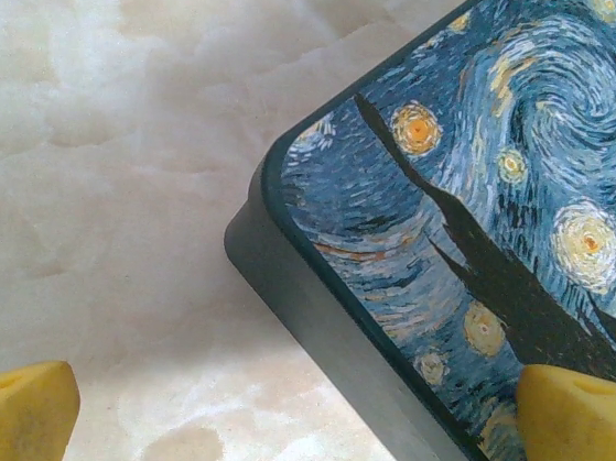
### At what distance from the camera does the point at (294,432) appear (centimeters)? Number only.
15.2

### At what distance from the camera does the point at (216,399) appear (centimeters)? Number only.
14.6

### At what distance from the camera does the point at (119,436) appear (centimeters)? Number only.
13.4

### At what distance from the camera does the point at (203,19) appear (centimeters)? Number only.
17.1

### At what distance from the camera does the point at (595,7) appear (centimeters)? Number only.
12.9

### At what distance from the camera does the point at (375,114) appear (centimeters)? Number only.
9.7

